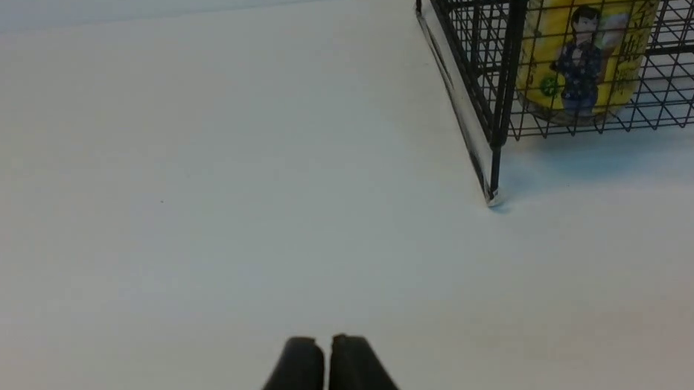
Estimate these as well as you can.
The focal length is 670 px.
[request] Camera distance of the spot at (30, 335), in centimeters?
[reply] 29.8 cm.
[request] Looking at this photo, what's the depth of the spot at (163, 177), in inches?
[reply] Depth: 15.2 in.
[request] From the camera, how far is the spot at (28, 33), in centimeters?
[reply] 53.3 cm, roughly.
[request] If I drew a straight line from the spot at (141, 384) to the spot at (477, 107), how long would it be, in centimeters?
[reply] Estimated: 21.6 cm.
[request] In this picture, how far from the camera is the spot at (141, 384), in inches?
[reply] I'd estimate 10.9 in.
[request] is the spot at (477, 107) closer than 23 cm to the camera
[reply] No.
